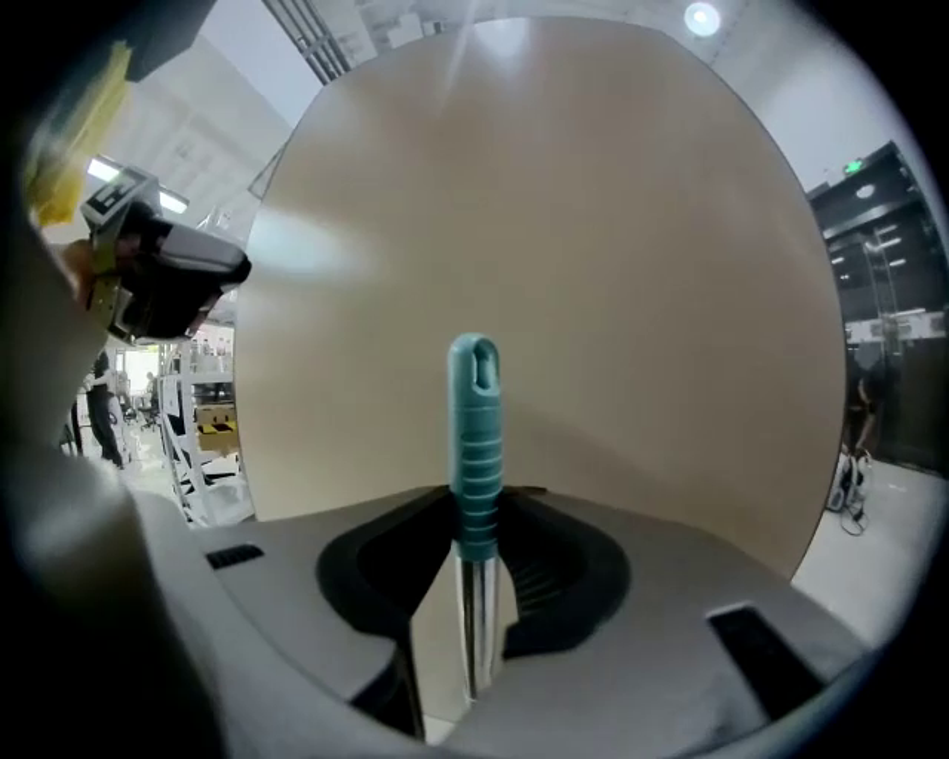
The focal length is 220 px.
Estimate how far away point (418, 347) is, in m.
0.182
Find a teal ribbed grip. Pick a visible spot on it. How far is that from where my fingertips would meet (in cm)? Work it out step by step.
Where the fingertips would meet: at (461, 481), depth ≈ 10.7 cm
Teal ribbed grip: at (466, 473), depth ≈ 9.0 cm
Ahead = object depth - fingertip depth = 9.0 - 10.7 = -1.7 cm
Right of the fingertips ≈ 0.3 cm
Down from the fingertips ≈ -1.2 cm
Straight-line distance = sqrt(ahead^2 + right^2 + down^2) = sqrt((-1.7)^2 + 0.3^2 + (-1.2)^2) = 2.1 cm
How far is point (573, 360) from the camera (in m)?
0.160
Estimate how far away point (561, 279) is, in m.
0.161
